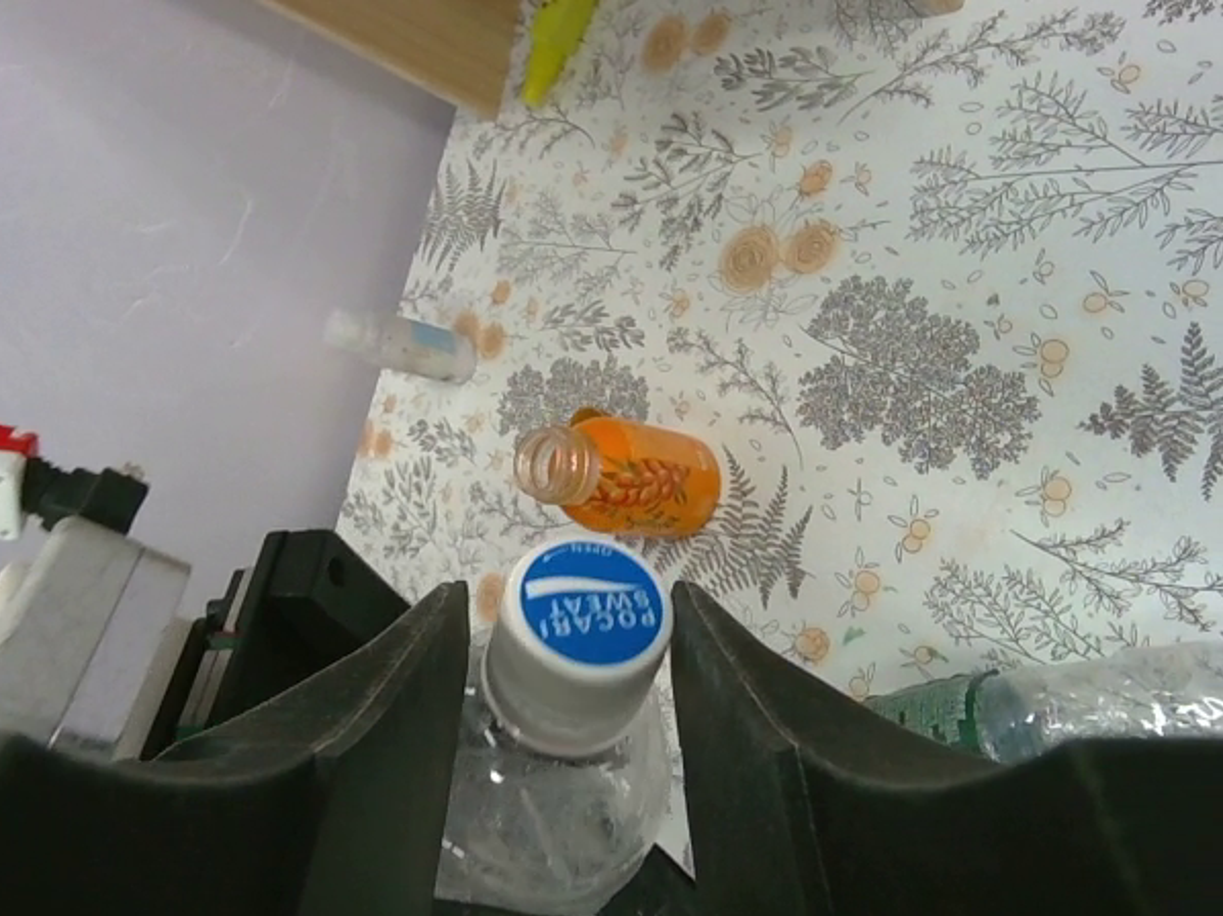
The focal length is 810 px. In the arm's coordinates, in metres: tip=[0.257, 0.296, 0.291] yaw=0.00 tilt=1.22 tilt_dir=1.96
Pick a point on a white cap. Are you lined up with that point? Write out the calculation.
White cap: at (581, 634)
Spot straight below the gripper: (1051, 627)
Error right in the picture ≈ 0.017 m (as if seen from straight overhead; perspective puts the point's pixel left of the landing spot)
Error up in the picture ≈ -0.007 m
Picture right, in the arm's axes = (cos(yaw), sin(yaw)) = (cos(0.00), sin(0.00)) = (1.000, 0.000)
Picture up, in the arm's axes = (-sin(yaw), cos(yaw)) = (0.000, 1.000)
Move = error right * picture right + error up * picture up = 0.017 * (1.000, 0.000) + (-0.007) * (0.000, 1.000) = (0.017, -0.007) m
Target = tip + move = (0.257, 0.296) + (0.017, -0.007) = (0.274, 0.289) m
Distance to move = sqrt(0.017^2 + (-0.007)^2) = 0.018 m
Lined up (within 0.02 m)? 0.018 < 0.02, so yes
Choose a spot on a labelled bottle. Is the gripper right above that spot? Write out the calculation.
Labelled bottle: at (622, 475)
Spot straight below the gripper: (1051, 627)
Error right in the picture ≈ -0.167 m
Error up in the picture ≈ 0.078 m
Picture right, in the arm's axes = (cos(yaw), sin(yaw)) = (cos(0.00), sin(0.00)) = (1.000, 0.000)
Picture up, in the arm's axes = (-sin(yaw), cos(yaw)) = (0.000, 1.000)
Move = error right * picture right + error up * picture up = -0.167 * (1.000, 0.000) + 0.078 * (0.000, 1.000) = (-0.167, 0.078) m
Target = tip + move = (0.257, 0.296) + (-0.167, 0.078) = (0.090, 0.374) m
Distance to move = sqrt((-0.167)^2 + 0.078^2) = 0.184 m
Lined up (within 0.02 m)? 0.184 >= 0.02, so no
